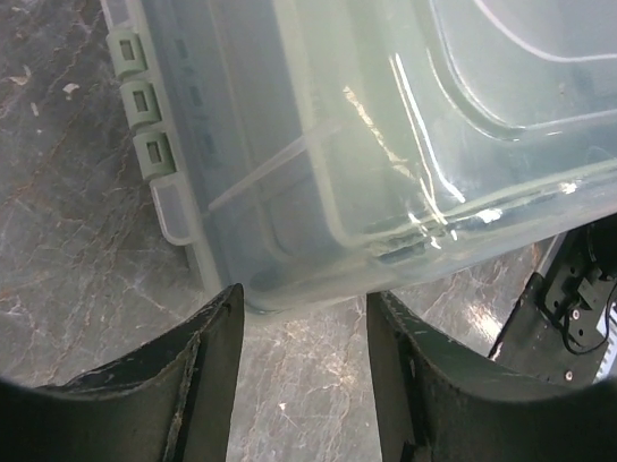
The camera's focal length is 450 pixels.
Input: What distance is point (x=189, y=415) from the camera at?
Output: Its depth is about 83 millimeters.
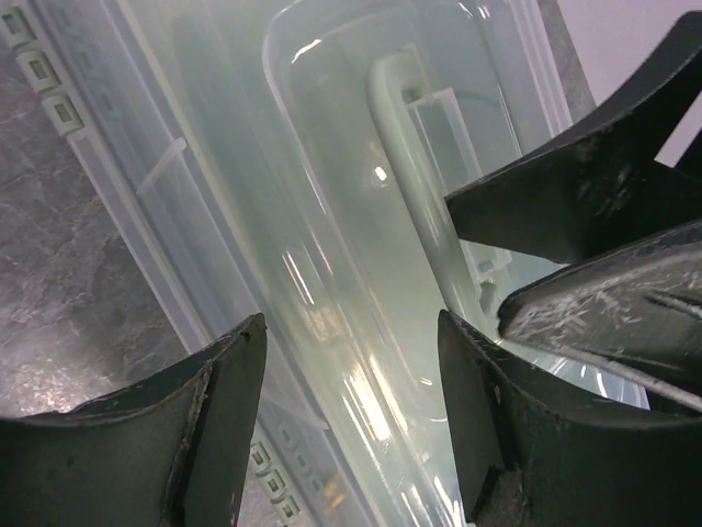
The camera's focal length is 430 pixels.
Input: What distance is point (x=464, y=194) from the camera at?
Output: Its depth is about 162 millimeters.
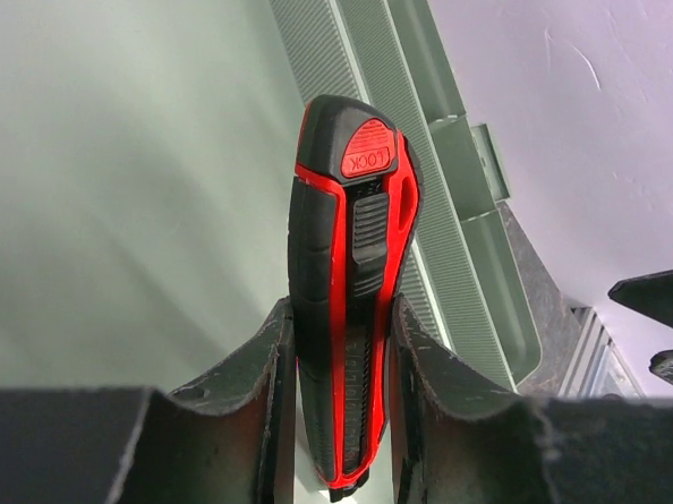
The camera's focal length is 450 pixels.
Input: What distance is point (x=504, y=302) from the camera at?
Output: Its depth is about 450 millimeters.
